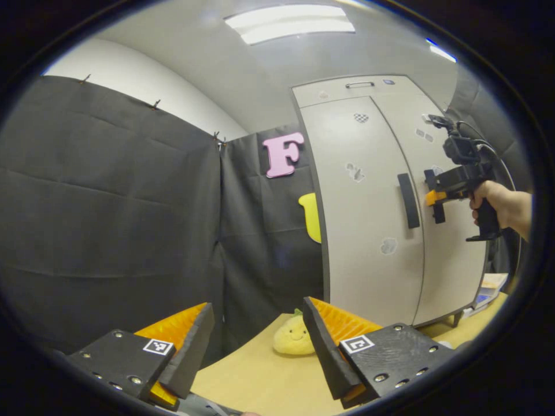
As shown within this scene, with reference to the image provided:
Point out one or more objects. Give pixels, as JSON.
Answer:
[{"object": "worktop", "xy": [256, 381]}]

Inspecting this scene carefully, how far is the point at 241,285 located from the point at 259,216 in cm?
52.1

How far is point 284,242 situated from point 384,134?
2.834 feet

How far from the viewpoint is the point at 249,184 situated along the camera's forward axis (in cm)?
123.3

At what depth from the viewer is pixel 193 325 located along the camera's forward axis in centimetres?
9.1

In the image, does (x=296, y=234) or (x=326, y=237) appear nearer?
(x=326, y=237)

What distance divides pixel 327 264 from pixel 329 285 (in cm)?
7.3

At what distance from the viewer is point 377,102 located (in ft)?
1.514

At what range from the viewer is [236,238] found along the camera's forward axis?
1.154 meters

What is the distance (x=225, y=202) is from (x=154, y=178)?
0.549 m

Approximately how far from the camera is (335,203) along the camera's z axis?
0.483m

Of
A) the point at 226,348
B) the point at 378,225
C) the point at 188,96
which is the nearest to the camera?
the point at 378,225

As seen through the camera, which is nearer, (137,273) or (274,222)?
(137,273)

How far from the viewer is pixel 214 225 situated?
110.4cm

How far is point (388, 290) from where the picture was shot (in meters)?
0.390

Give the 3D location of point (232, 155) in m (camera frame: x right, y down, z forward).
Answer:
(-0.337, -0.460, 1.325)

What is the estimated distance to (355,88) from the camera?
49.6 centimetres

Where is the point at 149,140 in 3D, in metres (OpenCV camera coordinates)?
(-0.626, -0.396, 0.703)
